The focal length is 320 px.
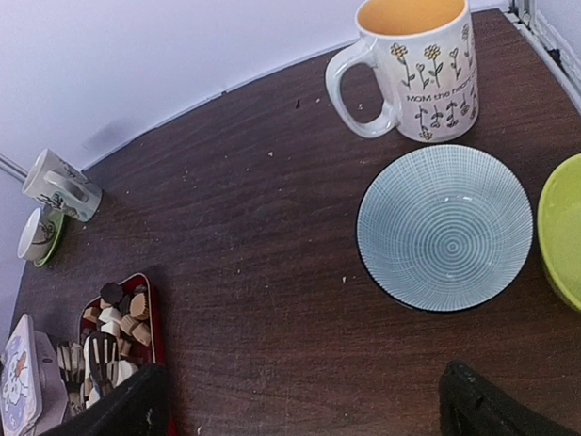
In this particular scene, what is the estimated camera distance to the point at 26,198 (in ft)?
2.394

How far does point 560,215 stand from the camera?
169 millimetres

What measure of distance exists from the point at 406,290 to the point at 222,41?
0.423m

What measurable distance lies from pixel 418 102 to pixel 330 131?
0.123 metres

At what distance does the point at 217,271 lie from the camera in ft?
1.037

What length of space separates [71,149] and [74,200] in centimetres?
24.8

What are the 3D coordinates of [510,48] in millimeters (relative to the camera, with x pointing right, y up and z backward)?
(248, 191, -265)

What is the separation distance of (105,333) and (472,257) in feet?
1.176

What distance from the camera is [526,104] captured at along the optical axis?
0.762 feet

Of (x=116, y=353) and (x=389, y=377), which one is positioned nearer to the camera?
(x=389, y=377)

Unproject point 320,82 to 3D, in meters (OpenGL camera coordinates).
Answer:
(0.037, 0.171, -0.377)

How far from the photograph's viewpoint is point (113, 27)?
382 millimetres

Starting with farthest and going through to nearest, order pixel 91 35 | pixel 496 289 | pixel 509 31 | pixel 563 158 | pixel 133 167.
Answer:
1. pixel 133 167
2. pixel 91 35
3. pixel 509 31
4. pixel 563 158
5. pixel 496 289

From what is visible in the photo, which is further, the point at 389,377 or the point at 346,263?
the point at 346,263

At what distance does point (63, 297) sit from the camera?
46.1 centimetres

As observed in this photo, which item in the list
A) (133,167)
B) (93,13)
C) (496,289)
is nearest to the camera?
(496,289)

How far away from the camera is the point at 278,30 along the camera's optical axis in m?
0.400

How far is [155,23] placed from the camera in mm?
384

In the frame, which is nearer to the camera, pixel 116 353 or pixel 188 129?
pixel 116 353

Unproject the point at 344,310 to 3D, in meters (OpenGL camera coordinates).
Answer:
(0.041, -0.072, -0.239)

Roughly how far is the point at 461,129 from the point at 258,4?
31.2 cm

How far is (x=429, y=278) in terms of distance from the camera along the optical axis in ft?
0.642

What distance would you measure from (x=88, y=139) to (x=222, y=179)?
45.5cm
